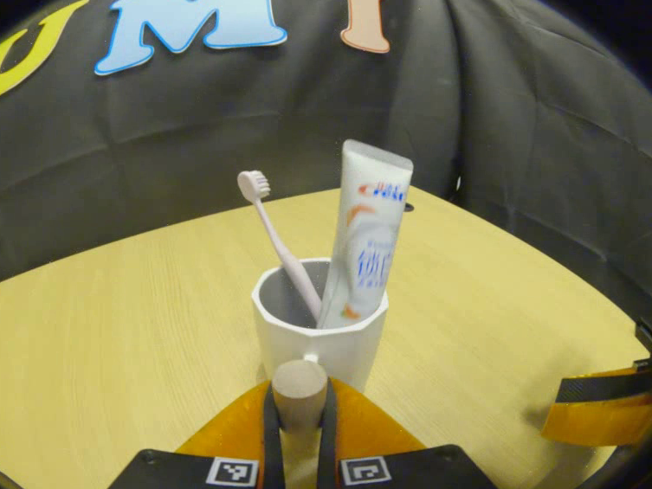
Depth to point (222, 427), please. Round it. Say it as you would aloud. Eight centimetres
nearer the camera? point (473, 124) or point (300, 311) Point (300, 311)
Can you tell how far point (97, 138) is from the camera? Round it. Say it as you would aloud. Thirty-seven centimetres
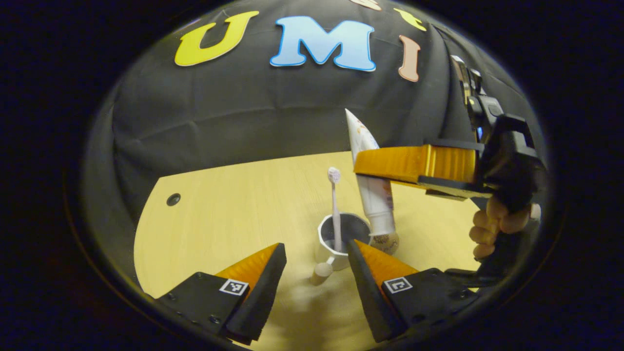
Depth to point (286, 184), please. Round it. Say it as you would aloud. Forty-four centimetres
nearer the camera? point (337, 129) or point (270, 117) Point (270, 117)
Can you tell how far point (216, 216) is from the camera? Round it. Say it as you would aloud. Thirty-one centimetres
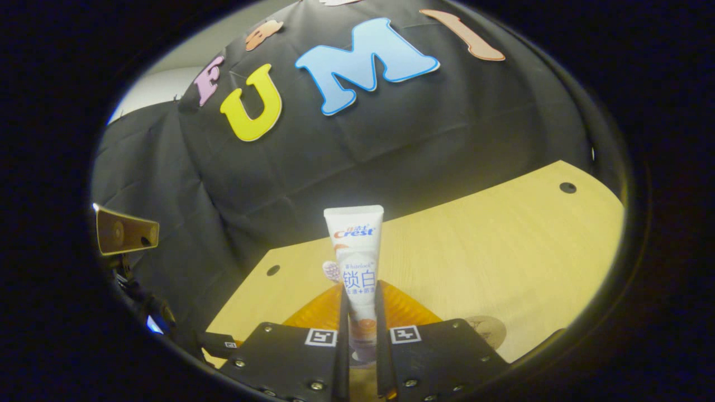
Depth to point (266, 114), please. Round it. Say it as you would aloud. Forty-nine centimetres
nearer the camera? point (299, 231) or point (386, 240) Point (386, 240)
Can you tell how far point (258, 190) is from the camera? Round it. Say it as you would aloud. Sixty-four centimetres
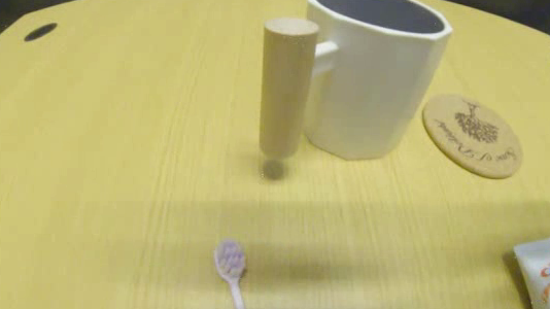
Depth to point (342, 148), please. Round it. Say it as you would aloud. Twenty-two centimetres
nearer the camera? point (316, 116) or point (264, 235) Point (264, 235)
Can you tell how far point (113, 207) is from the camera? Round it. Say it as you would aloud. Nineteen centimetres
